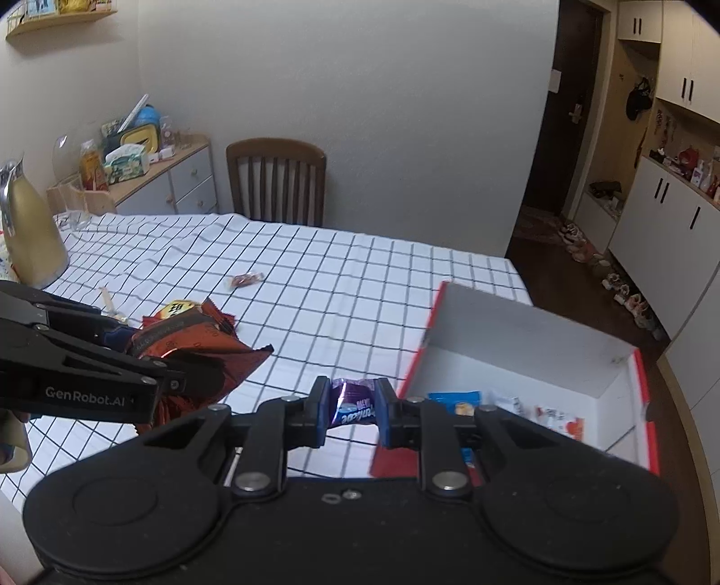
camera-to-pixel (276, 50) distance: 905mm.
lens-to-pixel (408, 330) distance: 458mm.
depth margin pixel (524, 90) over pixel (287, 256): 300mm.
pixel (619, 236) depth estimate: 1790mm.
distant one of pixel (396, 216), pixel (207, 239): Pixel (396, 216).
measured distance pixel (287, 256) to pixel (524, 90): 1020mm.
